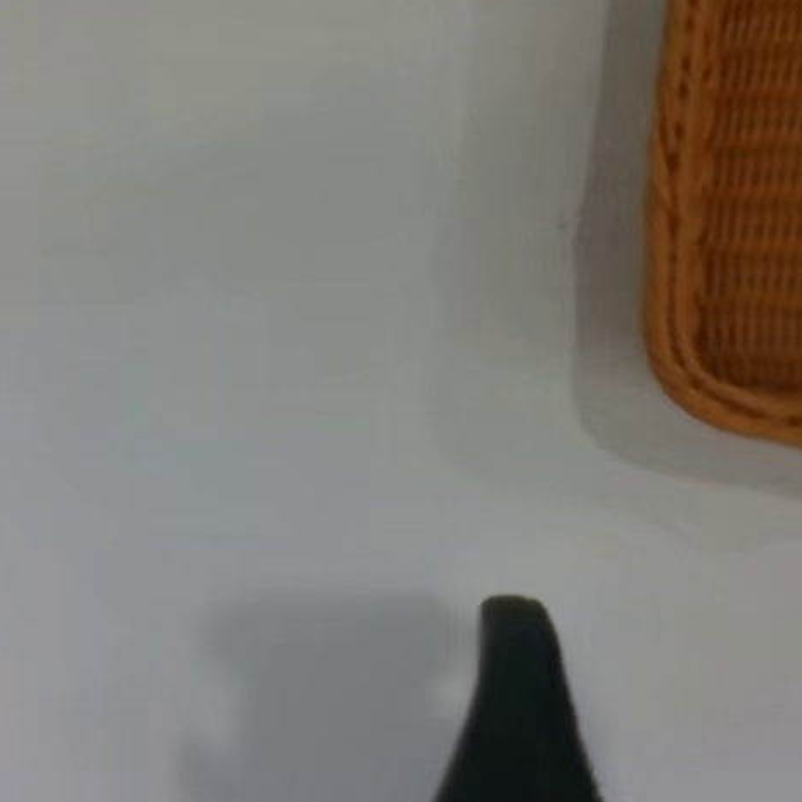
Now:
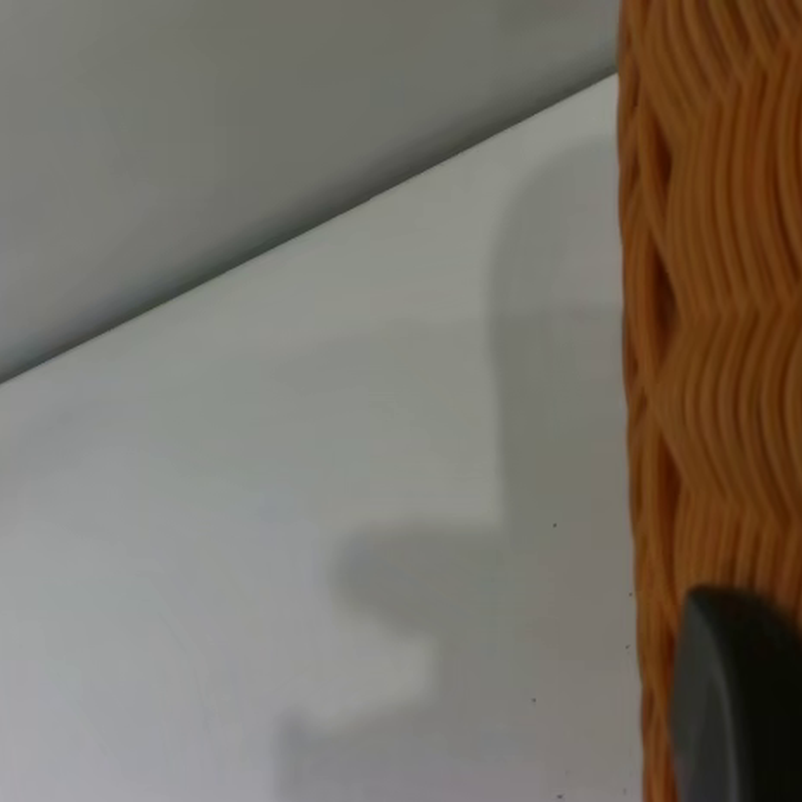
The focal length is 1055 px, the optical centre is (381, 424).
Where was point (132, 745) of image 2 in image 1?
[304, 25]
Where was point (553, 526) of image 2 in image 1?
out of view
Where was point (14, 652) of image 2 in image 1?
out of view
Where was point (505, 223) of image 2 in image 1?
out of view
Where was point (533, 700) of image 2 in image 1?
[587, 68]
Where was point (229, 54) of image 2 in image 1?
out of view
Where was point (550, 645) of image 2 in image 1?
[609, 38]
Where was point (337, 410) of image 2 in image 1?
out of view
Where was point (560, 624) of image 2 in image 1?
[620, 28]
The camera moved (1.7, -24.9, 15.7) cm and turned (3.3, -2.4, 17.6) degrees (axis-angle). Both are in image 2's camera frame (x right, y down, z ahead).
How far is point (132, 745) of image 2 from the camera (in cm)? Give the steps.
Match in image 1: (304, 25)
Lens distortion: small
With the camera's turn undone = (304, 25) rotated by (-3.3, 2.4, -17.6) degrees = (244, 128)
Parallax in y = 128 − 745 = -617 px
Pixels from centre = 128 − 424 = -296 px
Depth = (focal length × move down − pixels from centre × move ahead) ÷ parallax = (1055 × (-24.9) − (-296) × 15.7) ÷ (-617) = (-26269.5 − (-4647.2)) ÷ (-617) = -21622.3 ÷ (-617) = 35.0 cm
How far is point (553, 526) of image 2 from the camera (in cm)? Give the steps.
Match in image 1: out of view, so can't triangulate
Depth ≈ 35.2 cm
